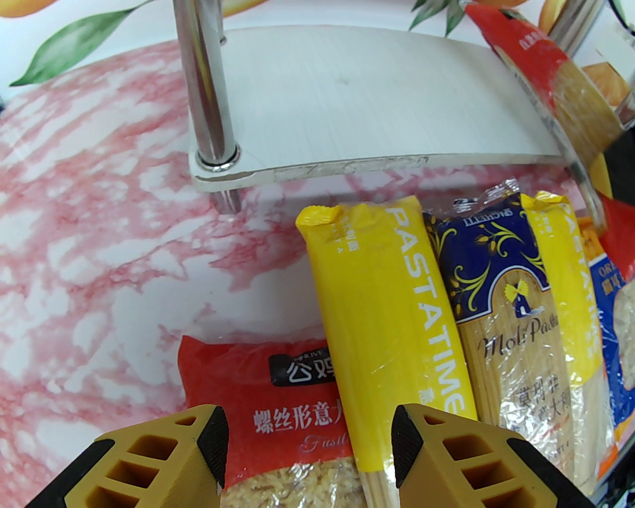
Which direction, right or left, would the yellow spaghetti pack near [392, 307] need to go to end up on the other side of the dark blue spaghetti pack near [496, 297] as seen by the camera? Answer in JSON. -> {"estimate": "right"}
In image coordinates where x increases rightward, what sign, positive or negative, does the horizontal displacement from the yellow spaghetti pack near [392, 307] to the dark blue spaghetti pack near [496, 297] have? Answer in JSON. -> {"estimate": "positive"}
